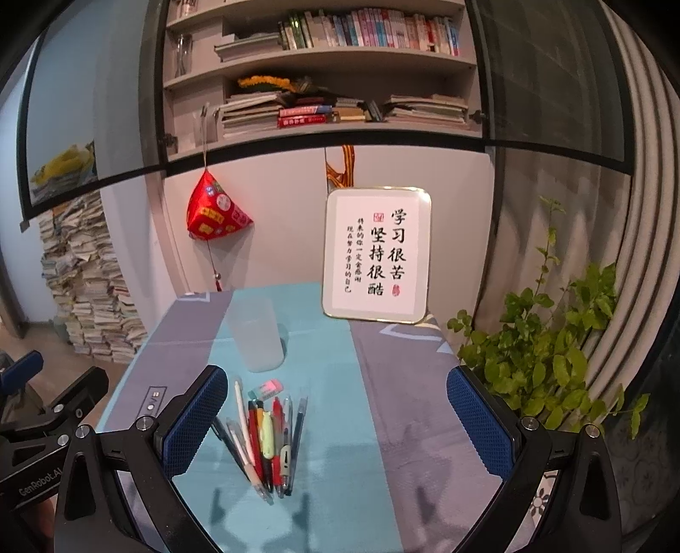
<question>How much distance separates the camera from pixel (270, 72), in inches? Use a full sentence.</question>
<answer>Measured from the camera, pixel (270, 72) is 24.6 in away.</answer>
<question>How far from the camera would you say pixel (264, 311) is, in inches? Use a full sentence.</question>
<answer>In this image, the depth of pixel (264, 311) is roughly 13.6 in.</answer>
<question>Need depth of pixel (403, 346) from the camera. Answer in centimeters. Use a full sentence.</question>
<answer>Pixel (403, 346) has a depth from the camera of 40.6 cm.</answer>
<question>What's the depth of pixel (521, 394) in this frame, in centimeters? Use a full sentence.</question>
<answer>Along the camera's viewing axis, pixel (521, 394) is 49.3 cm out.</answer>
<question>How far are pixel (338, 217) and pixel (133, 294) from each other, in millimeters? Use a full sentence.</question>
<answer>Pixel (338, 217) and pixel (133, 294) are 821 mm apart.</answer>
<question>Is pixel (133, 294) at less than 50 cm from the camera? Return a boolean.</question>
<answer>false</answer>
